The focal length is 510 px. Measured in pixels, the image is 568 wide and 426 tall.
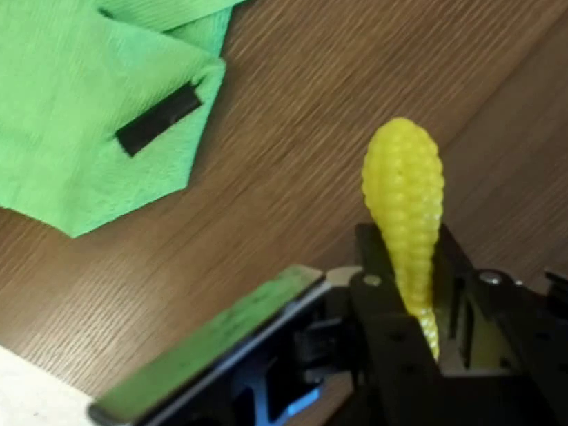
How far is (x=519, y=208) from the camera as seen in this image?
0.276 m

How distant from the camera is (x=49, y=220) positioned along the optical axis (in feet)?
0.910

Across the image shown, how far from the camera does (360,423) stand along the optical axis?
8.4 centimetres

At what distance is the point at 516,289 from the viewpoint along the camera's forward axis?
12.1cm

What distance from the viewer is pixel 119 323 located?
308 millimetres

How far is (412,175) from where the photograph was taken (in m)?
0.162

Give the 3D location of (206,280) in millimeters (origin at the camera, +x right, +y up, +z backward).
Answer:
(-44, -39, -296)

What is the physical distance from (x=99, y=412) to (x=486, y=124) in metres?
0.233

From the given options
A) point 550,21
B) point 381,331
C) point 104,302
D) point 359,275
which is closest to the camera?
point 381,331

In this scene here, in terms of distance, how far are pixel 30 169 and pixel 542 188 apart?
0.271 m

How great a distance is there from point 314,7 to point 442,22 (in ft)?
0.206

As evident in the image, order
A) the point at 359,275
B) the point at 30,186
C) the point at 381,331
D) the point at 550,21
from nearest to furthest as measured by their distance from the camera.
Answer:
1. the point at 381,331
2. the point at 359,275
3. the point at 550,21
4. the point at 30,186

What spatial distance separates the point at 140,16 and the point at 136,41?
1.1 cm

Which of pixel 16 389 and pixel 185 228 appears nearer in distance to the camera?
pixel 185 228

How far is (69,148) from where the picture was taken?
10.32 inches

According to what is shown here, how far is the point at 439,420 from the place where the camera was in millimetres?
72

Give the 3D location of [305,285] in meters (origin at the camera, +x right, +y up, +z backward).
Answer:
(0.005, -0.017, -0.121)

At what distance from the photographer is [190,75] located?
0.792 ft

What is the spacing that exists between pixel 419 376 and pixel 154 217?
0.716ft

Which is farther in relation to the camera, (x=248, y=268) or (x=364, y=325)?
(x=248, y=268)

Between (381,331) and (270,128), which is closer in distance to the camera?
(381,331)

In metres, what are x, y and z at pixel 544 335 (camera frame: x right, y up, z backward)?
(0.050, -0.024, -0.094)

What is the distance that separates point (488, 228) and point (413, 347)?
0.210 metres
